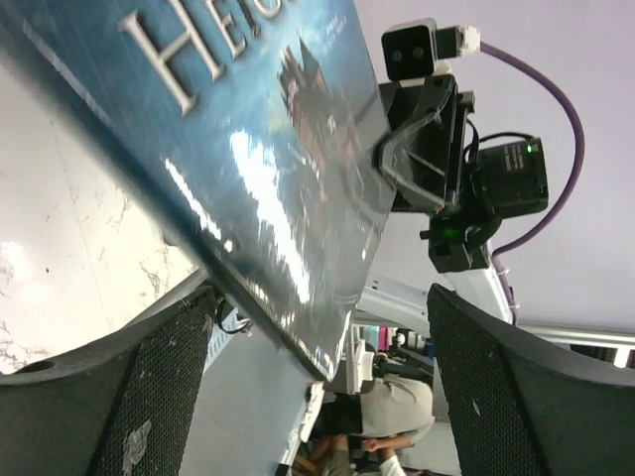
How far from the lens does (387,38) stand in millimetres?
315

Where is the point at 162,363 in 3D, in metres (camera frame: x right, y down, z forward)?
(-0.040, 0.031, 0.097)

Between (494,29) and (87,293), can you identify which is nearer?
(87,293)

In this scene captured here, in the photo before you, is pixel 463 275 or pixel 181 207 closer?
pixel 181 207

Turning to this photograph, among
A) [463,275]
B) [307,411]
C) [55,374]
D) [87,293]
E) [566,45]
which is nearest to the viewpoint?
[55,374]

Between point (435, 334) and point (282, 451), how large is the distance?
33.29 inches

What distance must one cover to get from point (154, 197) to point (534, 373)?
88mm

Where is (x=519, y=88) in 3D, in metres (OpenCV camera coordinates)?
(0.353, -0.272, 0.693)

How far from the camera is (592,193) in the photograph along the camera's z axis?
0.724 m

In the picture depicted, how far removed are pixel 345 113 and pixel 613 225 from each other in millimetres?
777

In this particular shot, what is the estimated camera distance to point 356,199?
0.194 m

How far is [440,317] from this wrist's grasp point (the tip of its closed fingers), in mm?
46

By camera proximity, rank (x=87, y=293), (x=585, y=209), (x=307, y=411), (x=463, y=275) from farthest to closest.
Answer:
(x=307, y=411) > (x=585, y=209) > (x=463, y=275) > (x=87, y=293)

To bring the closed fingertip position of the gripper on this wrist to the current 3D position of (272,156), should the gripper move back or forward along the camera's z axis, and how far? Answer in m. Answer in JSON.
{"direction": "back", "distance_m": 0.019}

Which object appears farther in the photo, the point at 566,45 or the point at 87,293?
the point at 566,45

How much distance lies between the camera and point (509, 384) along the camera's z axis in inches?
3.13

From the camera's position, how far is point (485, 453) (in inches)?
3.62

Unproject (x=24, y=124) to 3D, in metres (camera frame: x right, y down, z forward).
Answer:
(-0.217, -0.084, 0.279)

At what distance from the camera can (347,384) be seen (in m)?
1.530

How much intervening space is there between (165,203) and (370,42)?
74.3 cm

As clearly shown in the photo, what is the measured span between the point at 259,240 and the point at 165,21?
64 mm

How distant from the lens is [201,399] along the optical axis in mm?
521

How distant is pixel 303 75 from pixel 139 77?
0.075 m

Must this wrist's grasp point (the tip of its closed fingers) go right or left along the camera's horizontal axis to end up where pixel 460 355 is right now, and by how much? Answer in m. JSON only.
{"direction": "right", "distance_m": 0.040}

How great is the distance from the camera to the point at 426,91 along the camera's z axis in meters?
0.276

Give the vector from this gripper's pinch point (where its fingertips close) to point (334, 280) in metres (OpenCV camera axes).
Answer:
(0.007, 0.000, 0.024)

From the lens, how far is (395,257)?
34.52 inches
